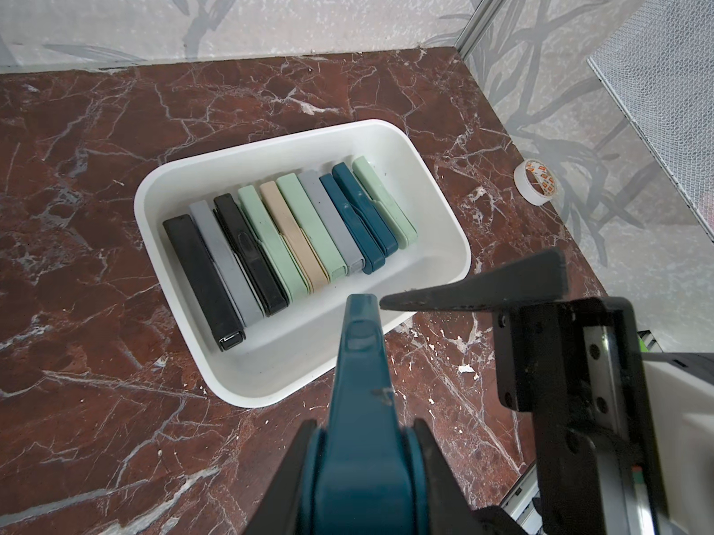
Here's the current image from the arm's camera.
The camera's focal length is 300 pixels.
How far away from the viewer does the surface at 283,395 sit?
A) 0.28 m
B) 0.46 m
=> A) 0.28 m
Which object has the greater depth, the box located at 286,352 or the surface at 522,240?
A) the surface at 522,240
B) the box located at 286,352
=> A) the surface at 522,240
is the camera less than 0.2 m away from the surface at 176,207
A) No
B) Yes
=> A) No
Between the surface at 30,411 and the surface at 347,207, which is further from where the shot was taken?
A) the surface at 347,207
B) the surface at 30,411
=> A) the surface at 347,207
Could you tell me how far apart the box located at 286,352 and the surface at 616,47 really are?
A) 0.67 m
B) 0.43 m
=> A) 0.67 m
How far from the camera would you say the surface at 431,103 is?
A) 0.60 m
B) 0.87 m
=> A) 0.60 m
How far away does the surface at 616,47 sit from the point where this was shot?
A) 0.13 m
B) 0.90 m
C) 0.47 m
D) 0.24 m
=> C) 0.47 m
